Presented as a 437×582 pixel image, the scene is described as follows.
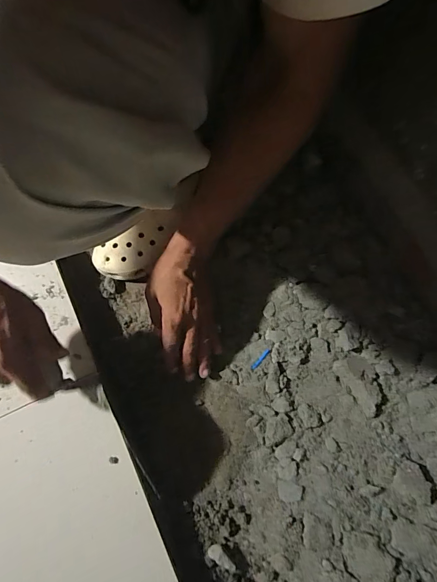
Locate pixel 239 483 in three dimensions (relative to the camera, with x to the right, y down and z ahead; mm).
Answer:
(27, 253, 465)

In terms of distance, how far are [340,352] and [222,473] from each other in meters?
0.227

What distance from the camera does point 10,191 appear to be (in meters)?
0.135

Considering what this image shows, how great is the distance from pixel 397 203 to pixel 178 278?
10.82 inches

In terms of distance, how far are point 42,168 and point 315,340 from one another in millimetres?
430

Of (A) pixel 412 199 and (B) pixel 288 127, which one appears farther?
(A) pixel 412 199

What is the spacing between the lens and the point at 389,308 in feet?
1.645

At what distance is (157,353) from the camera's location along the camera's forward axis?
1.696 ft

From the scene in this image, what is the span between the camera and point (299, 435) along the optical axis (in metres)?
0.468

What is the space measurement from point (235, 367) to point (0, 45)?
0.439 metres

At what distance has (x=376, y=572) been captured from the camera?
1.388ft

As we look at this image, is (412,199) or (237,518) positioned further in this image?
(237,518)

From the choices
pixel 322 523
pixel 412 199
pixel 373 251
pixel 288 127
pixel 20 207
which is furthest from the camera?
pixel 373 251

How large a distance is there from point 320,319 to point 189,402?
0.220 m

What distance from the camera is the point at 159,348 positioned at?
20.43 inches

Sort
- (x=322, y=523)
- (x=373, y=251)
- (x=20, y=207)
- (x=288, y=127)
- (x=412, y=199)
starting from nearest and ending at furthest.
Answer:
(x=20, y=207)
(x=288, y=127)
(x=412, y=199)
(x=322, y=523)
(x=373, y=251)

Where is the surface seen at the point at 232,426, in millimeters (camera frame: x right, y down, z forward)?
(19, 186, 483)

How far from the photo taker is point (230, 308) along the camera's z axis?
521mm

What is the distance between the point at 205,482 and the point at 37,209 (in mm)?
427

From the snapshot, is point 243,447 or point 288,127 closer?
point 288,127

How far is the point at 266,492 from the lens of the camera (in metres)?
0.461

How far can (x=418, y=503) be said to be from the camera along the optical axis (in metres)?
0.440

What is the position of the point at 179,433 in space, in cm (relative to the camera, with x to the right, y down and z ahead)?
(-5.3, 19.4, 48.1)
